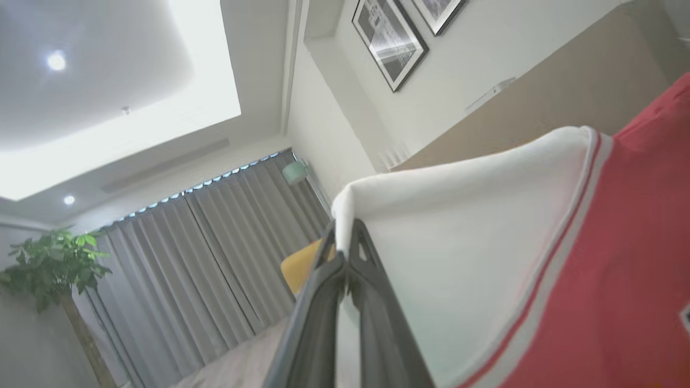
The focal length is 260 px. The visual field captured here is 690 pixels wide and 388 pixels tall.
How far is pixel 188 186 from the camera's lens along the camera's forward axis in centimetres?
327.2

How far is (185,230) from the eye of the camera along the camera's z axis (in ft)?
10.55

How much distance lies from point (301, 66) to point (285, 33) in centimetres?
28.6

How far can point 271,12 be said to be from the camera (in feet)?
6.34

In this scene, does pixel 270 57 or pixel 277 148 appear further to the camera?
pixel 277 148

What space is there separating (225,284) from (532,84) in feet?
11.29

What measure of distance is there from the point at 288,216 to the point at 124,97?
2102 mm

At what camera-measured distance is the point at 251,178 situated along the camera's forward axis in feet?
11.64

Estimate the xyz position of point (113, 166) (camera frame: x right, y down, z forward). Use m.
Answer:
(-2.335, -0.400, 2.573)

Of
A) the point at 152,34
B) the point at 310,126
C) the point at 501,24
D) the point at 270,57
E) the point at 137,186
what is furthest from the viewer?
the point at 137,186

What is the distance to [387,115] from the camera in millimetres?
2022

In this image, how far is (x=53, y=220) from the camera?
280.1 centimetres

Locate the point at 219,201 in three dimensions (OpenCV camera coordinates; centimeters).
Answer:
(-162.4, -5.1, 338.3)

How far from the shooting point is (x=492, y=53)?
118.4 centimetres

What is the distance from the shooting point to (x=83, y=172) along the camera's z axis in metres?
2.24

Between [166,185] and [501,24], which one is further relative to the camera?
[166,185]

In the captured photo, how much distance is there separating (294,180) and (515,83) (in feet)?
8.46

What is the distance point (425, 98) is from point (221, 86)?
1.84 metres

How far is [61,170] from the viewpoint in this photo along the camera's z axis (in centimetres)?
214.4

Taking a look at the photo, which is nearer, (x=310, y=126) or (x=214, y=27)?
(x=214, y=27)

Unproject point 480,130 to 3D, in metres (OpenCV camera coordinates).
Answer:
(0.574, -0.318, 1.100)

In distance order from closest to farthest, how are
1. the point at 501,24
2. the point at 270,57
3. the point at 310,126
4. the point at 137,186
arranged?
the point at 501,24 < the point at 270,57 < the point at 310,126 < the point at 137,186

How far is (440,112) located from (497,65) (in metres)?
0.43
